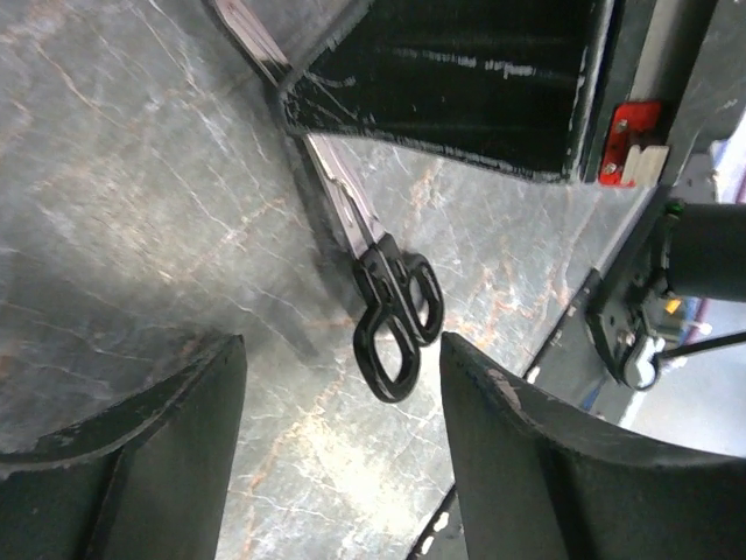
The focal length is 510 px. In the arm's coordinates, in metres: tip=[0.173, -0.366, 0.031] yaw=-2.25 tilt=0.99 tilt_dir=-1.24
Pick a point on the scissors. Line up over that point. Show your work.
Scissors: at (392, 273)
Going straight down, the gripper lands at: (297, 333)
Gap right in the picture ≈ 0.032 m
Gap up in the picture ≈ 0.019 m
Picture right, in the arm's axes = (cos(yaw), sin(yaw)) = (cos(-2.25), sin(-2.25)) = (-0.628, -0.778)
Picture up, in the arm's axes = (-sin(yaw), cos(yaw)) = (0.778, -0.628)
Move = gap right · picture right + gap up · picture up = 0.032 · (-0.628, -0.778) + 0.019 · (0.778, -0.628) = (-0.005, -0.037) m
New position = tip + move = (0.173, -0.366) + (-0.005, -0.037) = (0.168, -0.403) m
Length of the move = √((-0.005)² + (-0.037)²) = 0.037 m
Already lined up (within 0.02 m)? 0.037 ≥ 0.02, so no
